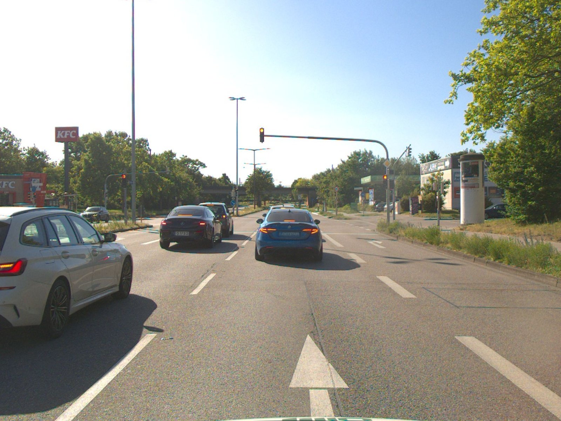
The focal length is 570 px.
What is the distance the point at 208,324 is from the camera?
7.24 metres

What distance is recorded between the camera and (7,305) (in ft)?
18.2

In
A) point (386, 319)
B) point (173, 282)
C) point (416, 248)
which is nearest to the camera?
point (386, 319)

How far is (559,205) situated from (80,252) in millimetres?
24064

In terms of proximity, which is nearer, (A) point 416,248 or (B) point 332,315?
(B) point 332,315

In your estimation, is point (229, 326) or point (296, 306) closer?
point (229, 326)

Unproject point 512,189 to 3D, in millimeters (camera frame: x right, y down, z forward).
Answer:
(10886, -937, 26202)

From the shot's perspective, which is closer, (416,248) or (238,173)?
(416,248)

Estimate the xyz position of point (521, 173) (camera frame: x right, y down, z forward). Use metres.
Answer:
(10.85, -1.60, 25.11)

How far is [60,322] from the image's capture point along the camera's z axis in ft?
21.7

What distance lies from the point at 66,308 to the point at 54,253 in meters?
0.71

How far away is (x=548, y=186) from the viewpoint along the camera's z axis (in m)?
23.7

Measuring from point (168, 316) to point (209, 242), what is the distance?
469 inches

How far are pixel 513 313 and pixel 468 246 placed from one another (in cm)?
932

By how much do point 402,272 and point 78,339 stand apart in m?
8.66

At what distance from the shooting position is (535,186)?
960 inches

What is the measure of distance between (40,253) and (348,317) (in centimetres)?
405

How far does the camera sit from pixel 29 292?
5.88 m

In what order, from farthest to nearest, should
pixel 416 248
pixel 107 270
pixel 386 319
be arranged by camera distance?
1. pixel 416 248
2. pixel 107 270
3. pixel 386 319

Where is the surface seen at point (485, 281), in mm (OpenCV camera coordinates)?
(4367, 1448, 11928)

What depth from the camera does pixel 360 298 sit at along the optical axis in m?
9.47

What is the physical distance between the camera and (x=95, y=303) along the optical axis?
8481 mm

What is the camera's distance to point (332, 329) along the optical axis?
7.04 meters
